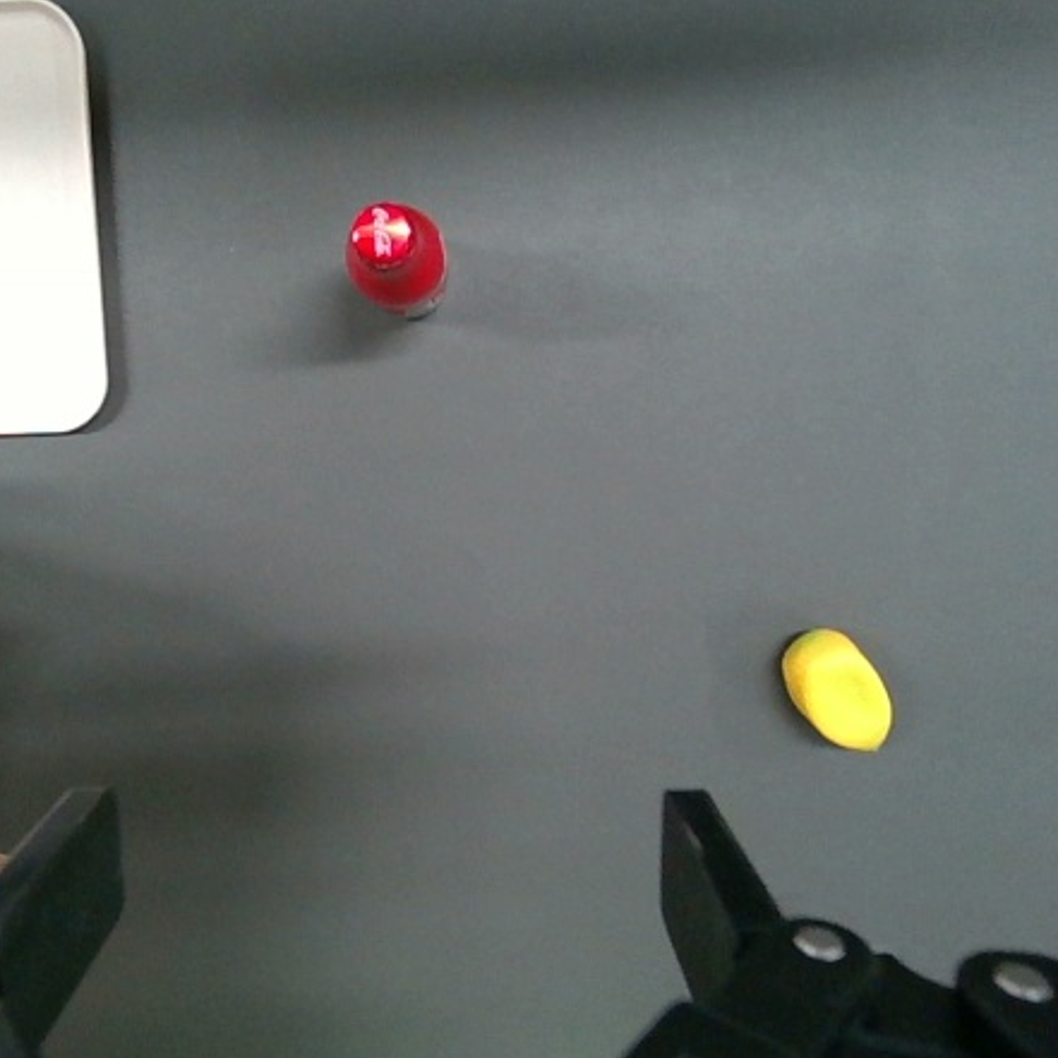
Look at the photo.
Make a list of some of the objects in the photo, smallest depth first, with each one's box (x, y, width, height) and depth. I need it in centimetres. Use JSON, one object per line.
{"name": "red bottle", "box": [345, 202, 101, 117], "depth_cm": 41.8}
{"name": "yellow lemon", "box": [782, 629, 110, 122], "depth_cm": 58.5}

